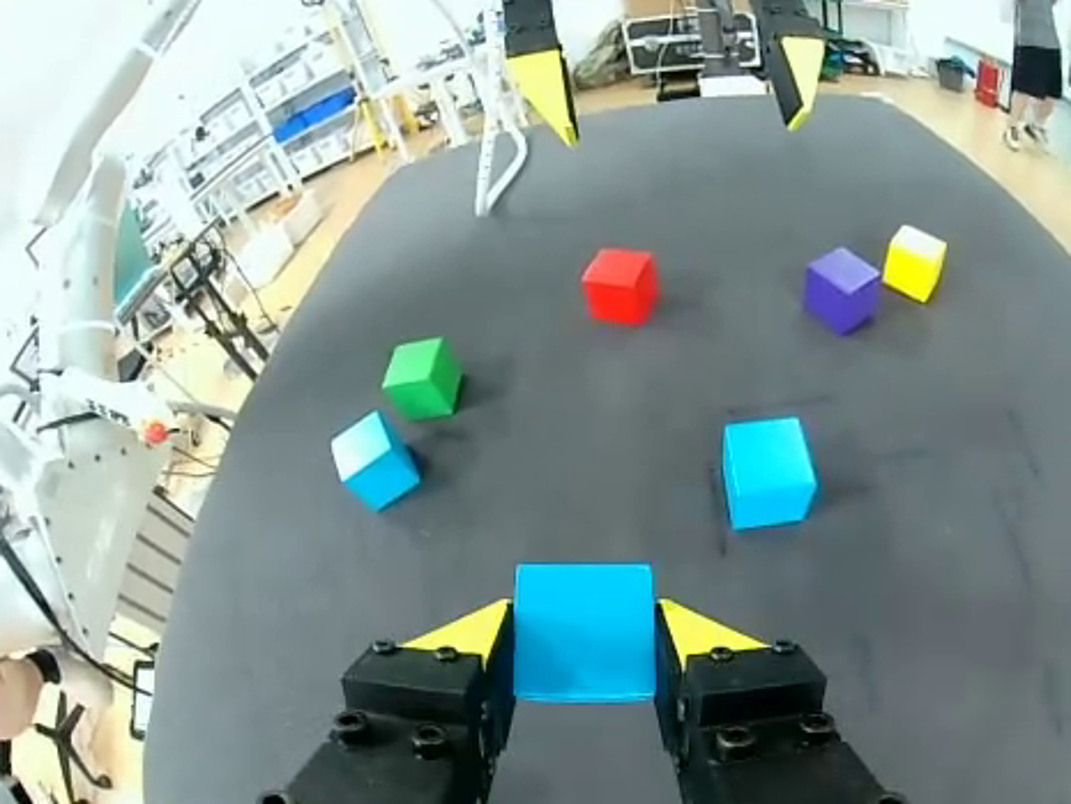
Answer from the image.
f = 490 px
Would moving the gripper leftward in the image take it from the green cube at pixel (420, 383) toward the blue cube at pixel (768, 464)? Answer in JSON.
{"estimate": "no"}
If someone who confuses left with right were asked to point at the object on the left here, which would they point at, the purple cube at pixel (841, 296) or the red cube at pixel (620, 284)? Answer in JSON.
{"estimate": "the purple cube"}
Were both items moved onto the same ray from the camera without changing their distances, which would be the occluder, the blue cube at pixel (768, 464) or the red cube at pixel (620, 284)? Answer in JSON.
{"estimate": "the blue cube"}
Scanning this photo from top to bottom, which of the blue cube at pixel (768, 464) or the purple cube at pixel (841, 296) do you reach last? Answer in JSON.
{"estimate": "the blue cube"}
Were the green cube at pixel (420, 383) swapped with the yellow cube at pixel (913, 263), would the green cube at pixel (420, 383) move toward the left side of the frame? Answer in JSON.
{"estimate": "no"}
